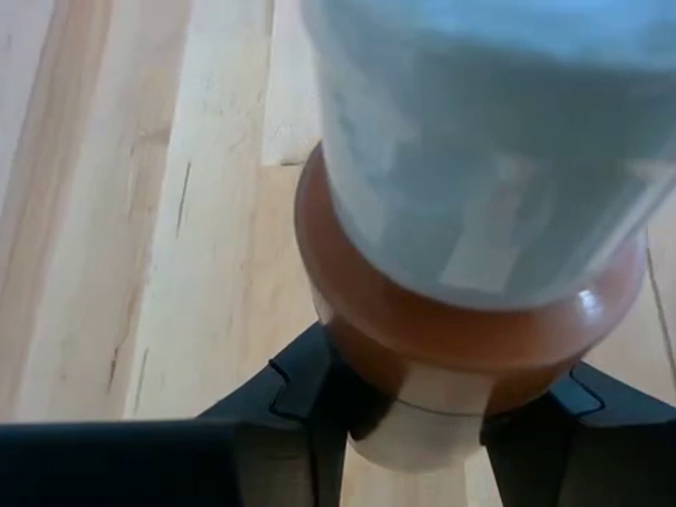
**Question:** Point (518, 133) — depth? (Unit: inches)
**Answer:** Looks like 1.5 inches.

**Question:** What distance is point (257, 342) from the camera at? (Unit: inches)
**Answer:** 7.6 inches.

**Question:** how far away is point (175, 114) from point (257, 342)
(Unit: inches)
**Answer:** ~4.9 inches

**Question:** Tell me how far it is between point (21, 89) and point (79, 30). (Unit: inches)
**Answer:** Best guess: 1.8 inches.

